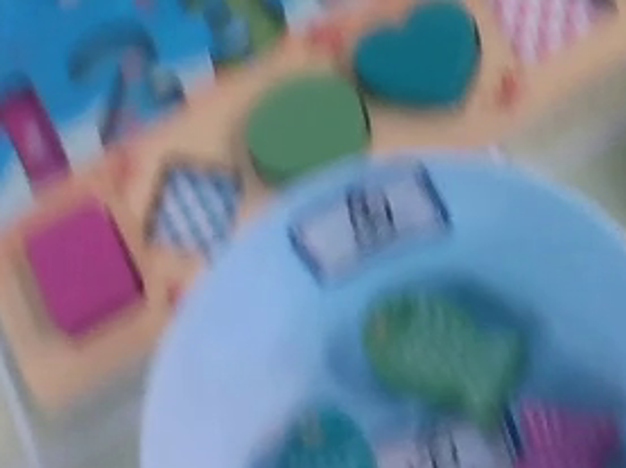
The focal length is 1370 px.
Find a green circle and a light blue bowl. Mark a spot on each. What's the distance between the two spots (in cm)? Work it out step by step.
Green circle: at (306, 125), depth ≈ 38.3 cm
Light blue bowl: at (261, 347), depth ≈ 33.6 cm
Offset in the image plane ≈ 5.2 cm
Depth offset = 38.3 - 33.6 = 4.7 cm
Total distance = √(offset in the image plane² + depth offset²) = √(5.2² + 4.7²) = 7.0 cm
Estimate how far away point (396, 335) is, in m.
0.338
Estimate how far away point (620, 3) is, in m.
0.396
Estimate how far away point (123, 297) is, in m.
0.364
